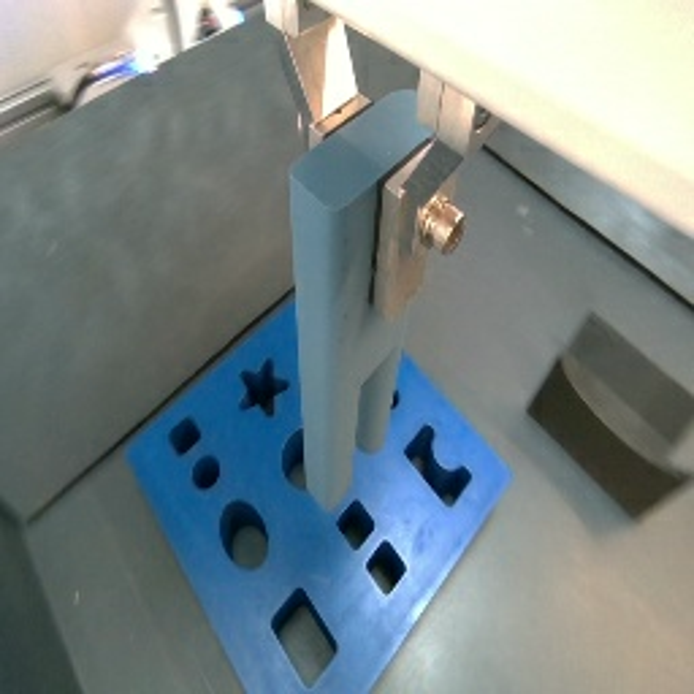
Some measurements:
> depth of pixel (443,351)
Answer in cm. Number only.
45.9
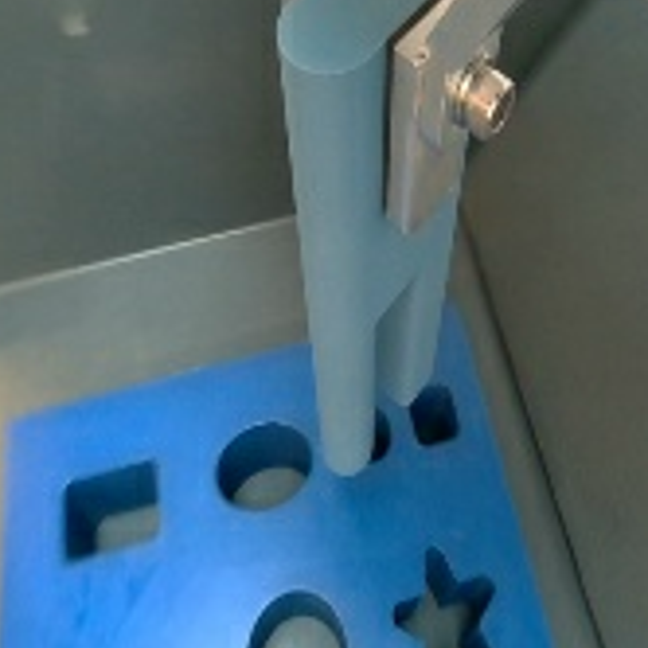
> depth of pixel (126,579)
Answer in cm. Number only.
27.2
